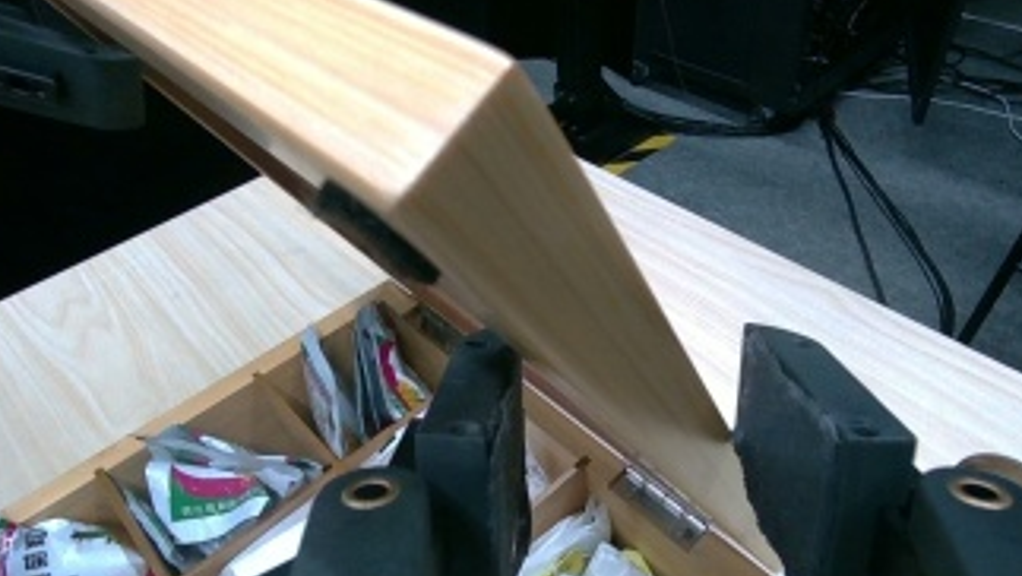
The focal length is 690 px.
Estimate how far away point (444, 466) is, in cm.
7.2
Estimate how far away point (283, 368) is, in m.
0.314
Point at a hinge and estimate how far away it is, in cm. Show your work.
Position in the image: (640, 488)
Edges: (624, 473), (698, 537)
Apparent size = √((698 − 624)² + (537 − 473)²) = 98 px
Real size ≈ 3.6 cm
Distance = focal length × real size ÷ apparent size = 690 × 3.6 ÷ 98 = 25.3 cm
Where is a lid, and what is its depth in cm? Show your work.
Position in the image: (365, 102)
Edges: (406, 238), (527, 84)
Apparent size = √((527 − 406)² + (238 − 84)²) = 196 px
Real size ≈ 1.4 cm
Distance = focal length × real size ÷ apparent size = 690 × 1.4 ÷ 196 = 4.9 cm
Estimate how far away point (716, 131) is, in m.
1.712
